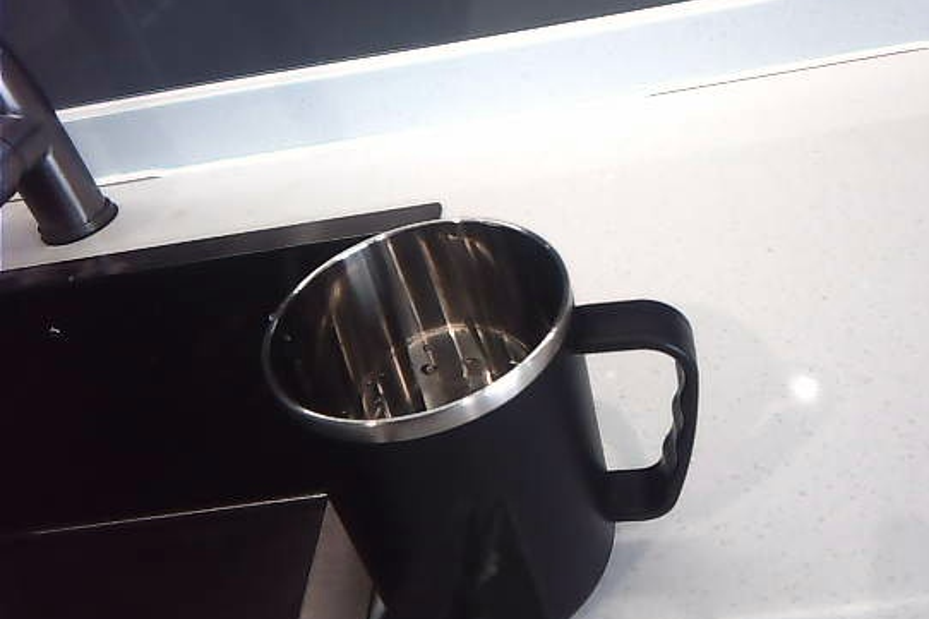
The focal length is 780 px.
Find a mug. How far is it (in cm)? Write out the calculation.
Location: (424, 354)
Edges: (410, 224), (597, 579)
Size in pixels = √((597 - 410)² + (579 - 224)²) = 401 px
Physical size ≈ 12.5 cm
Distance = focal length × physical size / size in pixels = 780 × 12.5 / 401 = 24.3 cm
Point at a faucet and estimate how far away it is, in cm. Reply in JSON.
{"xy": [43, 168], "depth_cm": 48.1}
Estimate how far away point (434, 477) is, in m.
0.189
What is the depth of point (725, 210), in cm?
41.5
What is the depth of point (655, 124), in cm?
50.6
